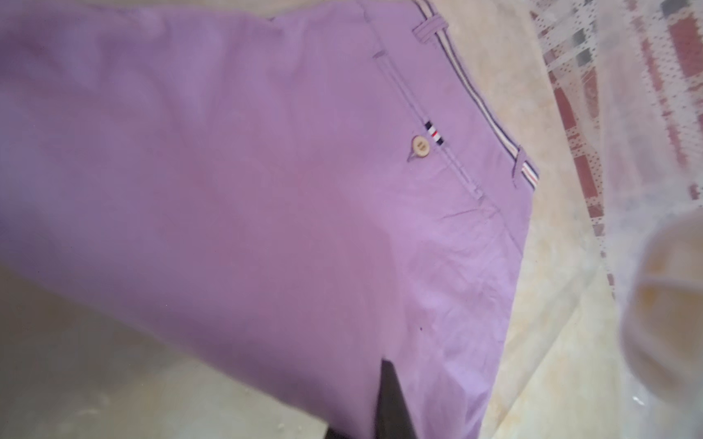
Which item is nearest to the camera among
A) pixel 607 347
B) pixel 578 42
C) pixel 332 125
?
pixel 332 125

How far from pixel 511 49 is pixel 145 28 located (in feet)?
1.313

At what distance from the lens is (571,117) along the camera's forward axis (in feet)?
1.377

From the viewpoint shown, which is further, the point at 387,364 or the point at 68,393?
the point at 68,393

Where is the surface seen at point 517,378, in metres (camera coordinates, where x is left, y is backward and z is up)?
(-0.153, -0.244, -0.137)

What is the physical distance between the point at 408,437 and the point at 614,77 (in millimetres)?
574

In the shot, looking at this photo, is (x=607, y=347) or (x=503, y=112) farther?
(x=607, y=347)

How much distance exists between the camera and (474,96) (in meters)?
0.273

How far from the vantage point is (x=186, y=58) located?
13.4 cm

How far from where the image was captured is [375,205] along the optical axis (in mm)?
182

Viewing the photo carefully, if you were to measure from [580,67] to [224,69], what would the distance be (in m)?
0.553

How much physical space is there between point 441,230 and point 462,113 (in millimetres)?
114

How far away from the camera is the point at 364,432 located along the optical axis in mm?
67

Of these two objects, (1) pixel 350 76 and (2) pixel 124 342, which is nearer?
(2) pixel 124 342

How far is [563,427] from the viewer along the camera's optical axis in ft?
0.873

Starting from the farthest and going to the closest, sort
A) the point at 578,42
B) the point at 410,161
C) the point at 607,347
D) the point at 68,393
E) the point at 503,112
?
the point at 578,42
the point at 607,347
the point at 503,112
the point at 410,161
the point at 68,393

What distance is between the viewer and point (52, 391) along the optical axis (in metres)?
0.114

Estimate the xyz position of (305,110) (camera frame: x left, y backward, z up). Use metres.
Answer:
(0.027, -0.165, 0.060)

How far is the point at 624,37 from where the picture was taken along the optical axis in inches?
15.09

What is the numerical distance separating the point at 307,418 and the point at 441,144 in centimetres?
20.1

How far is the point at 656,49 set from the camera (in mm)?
359

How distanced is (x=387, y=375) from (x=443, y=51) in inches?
10.93

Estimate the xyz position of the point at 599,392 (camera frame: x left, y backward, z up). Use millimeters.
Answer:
(-299, -314, -195)
